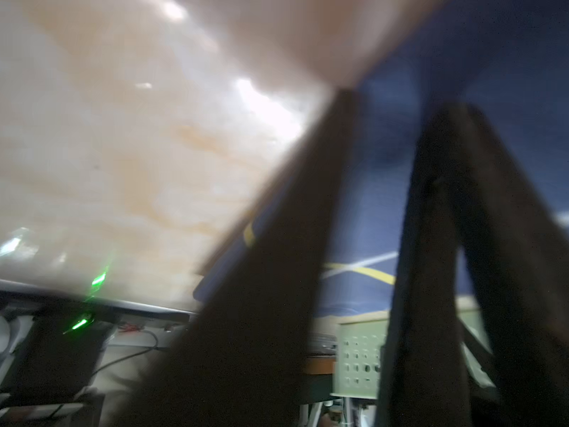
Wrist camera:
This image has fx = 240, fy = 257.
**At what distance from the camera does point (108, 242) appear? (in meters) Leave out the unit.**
0.155

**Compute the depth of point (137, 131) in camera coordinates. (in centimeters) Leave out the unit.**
9.2

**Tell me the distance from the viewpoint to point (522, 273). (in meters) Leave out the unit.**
0.045

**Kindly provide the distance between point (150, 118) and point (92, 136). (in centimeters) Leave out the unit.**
2.4

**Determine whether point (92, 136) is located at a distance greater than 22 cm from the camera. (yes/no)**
No

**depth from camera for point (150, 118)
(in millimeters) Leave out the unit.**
88

